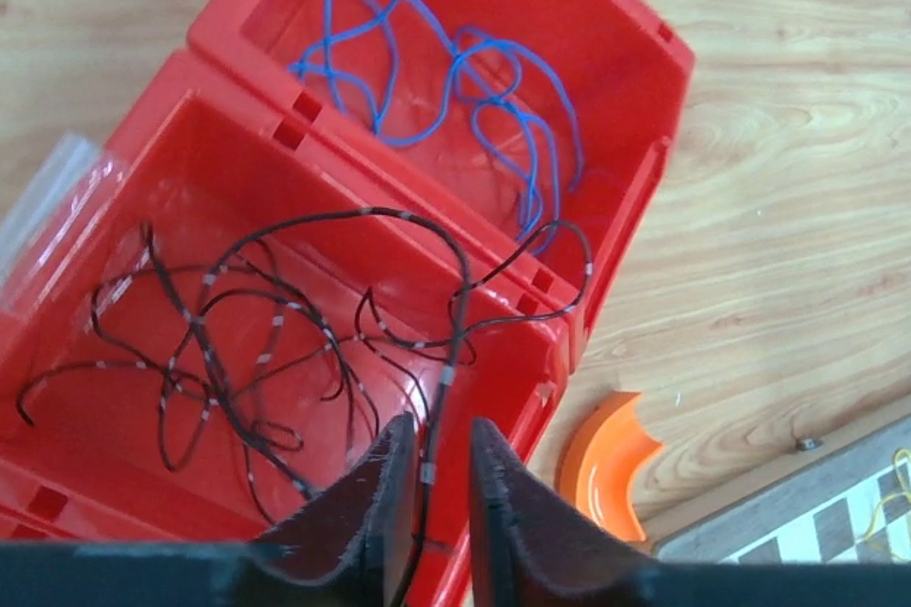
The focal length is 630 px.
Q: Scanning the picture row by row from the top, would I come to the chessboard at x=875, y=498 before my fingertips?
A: No.
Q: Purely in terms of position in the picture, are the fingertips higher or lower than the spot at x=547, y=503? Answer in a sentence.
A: The fingertips are higher in the picture.
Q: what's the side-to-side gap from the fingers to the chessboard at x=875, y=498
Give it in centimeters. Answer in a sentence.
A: With respect to the gripper tips, the lateral displacement of the chessboard at x=875, y=498 is 25.6 cm to the right.
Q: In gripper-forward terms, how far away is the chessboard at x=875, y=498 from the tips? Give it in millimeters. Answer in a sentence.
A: In the gripper's forward direction, the gap from the tips to the chessboard at x=875, y=498 measures 89 mm.
